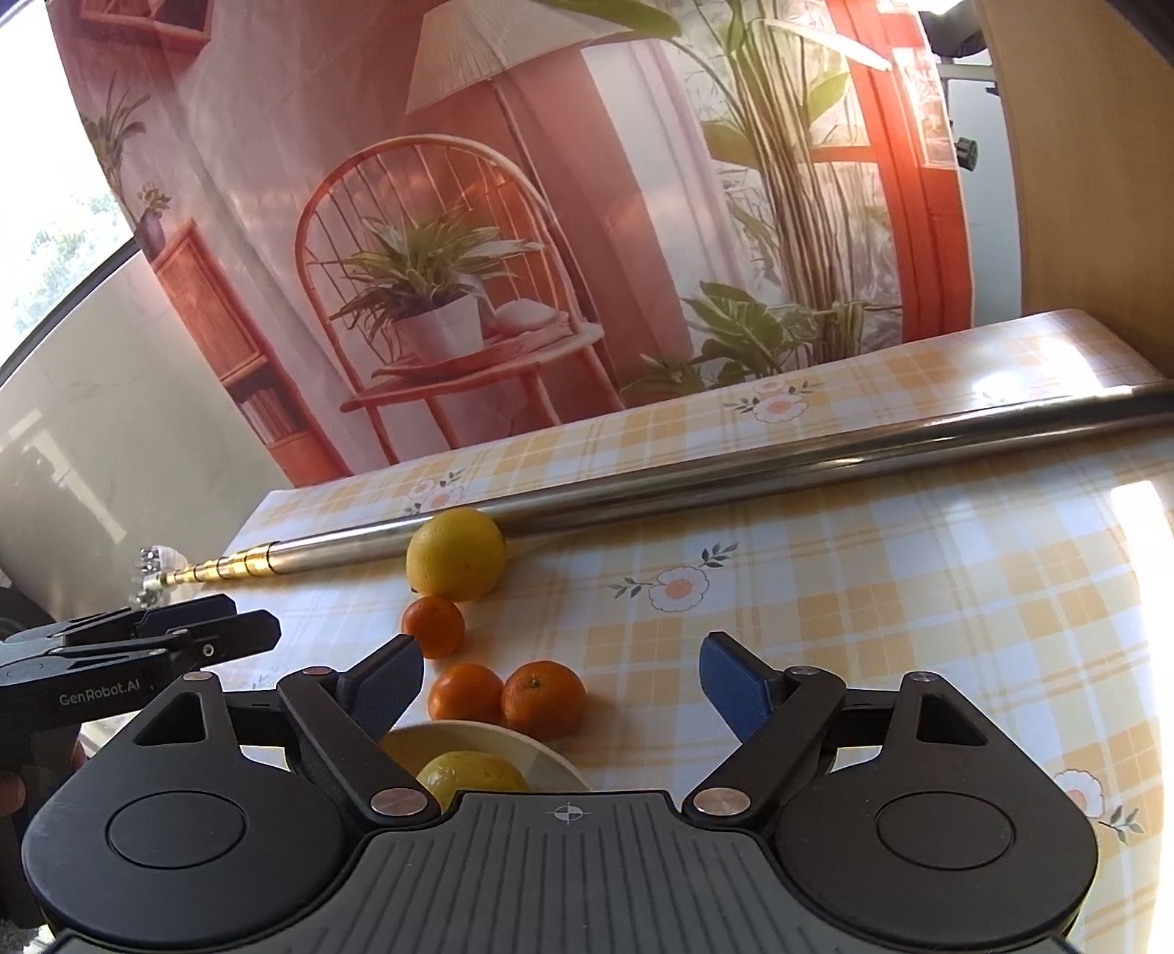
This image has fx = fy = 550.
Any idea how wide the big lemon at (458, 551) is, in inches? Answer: 2.3 inches.
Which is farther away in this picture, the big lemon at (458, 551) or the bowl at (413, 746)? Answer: The big lemon.
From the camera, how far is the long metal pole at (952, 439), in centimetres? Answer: 24.0 centimetres.
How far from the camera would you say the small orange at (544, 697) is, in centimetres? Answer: 22.3 centimetres.
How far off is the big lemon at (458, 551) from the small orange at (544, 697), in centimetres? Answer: 10.6 centimetres.
